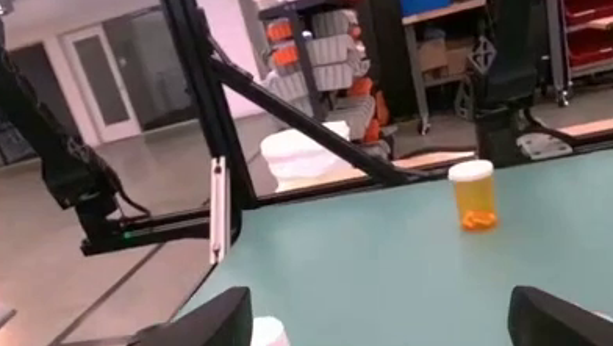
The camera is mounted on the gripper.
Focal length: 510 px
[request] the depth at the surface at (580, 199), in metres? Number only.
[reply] 0.522
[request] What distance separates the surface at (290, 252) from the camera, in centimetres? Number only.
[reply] 58.7
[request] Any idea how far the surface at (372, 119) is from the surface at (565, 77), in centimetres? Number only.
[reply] 138.2
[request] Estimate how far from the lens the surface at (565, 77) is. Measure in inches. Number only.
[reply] 136.6
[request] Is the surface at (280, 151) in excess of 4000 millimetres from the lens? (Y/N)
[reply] N.
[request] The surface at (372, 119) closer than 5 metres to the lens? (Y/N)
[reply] Y.
